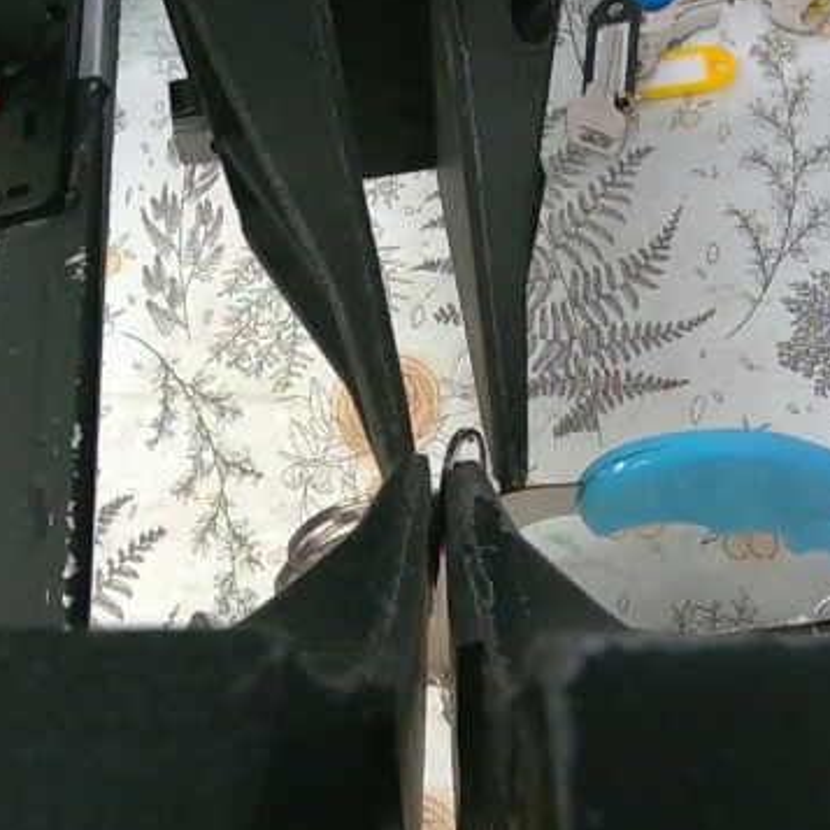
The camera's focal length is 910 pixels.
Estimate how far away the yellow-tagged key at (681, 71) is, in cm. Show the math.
Actual span ≈ 3.4 cm
Edges: (649, 76), (736, 63)
Span in pixels = √((736 - 649)² + (76 - 63)²) = 88 px
Distance = focal length · actual span / span in pixels = 910 · 3.4 / 88 = 35.2 cm
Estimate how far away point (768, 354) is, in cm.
30.7
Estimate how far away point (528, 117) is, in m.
0.143
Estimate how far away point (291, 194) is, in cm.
13.9
